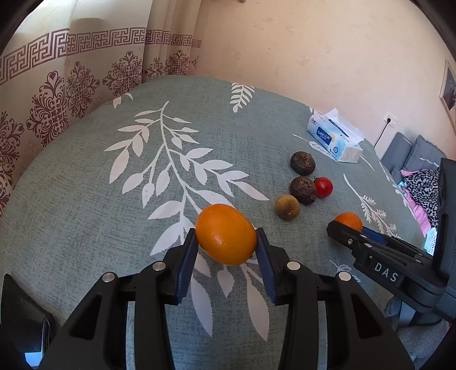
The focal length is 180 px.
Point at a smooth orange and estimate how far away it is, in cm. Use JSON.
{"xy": [225, 233], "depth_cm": 10.1}
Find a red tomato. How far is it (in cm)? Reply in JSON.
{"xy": [323, 185], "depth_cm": 21.1}
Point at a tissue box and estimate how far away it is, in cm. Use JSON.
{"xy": [323, 129], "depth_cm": 32.8}
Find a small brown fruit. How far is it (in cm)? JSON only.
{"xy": [287, 208], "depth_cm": 17.1}
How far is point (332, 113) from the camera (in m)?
0.353
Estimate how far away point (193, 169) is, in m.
0.203
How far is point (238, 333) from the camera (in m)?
0.095
